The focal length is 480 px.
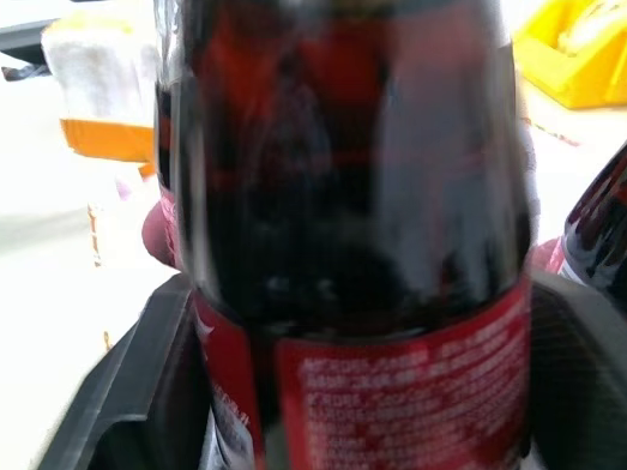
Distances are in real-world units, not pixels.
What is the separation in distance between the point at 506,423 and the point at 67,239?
0.29 m

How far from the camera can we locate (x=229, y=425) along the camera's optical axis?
6.3cm

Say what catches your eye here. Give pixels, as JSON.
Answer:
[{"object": "cola bottle", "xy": [361, 263]}]

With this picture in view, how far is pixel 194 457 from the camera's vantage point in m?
0.07

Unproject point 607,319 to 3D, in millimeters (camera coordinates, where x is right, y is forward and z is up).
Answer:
(39, 65, -11)

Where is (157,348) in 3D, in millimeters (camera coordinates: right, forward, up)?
(-21, 62, -15)

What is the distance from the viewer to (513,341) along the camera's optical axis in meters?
0.06

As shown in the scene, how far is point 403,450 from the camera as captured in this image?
0.183 feet

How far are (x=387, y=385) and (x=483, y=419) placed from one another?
1.5 cm

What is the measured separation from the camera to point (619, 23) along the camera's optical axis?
0.43 metres

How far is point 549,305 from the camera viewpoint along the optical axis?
0.07 metres

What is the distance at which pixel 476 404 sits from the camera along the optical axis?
5.8 cm

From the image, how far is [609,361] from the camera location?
60 mm
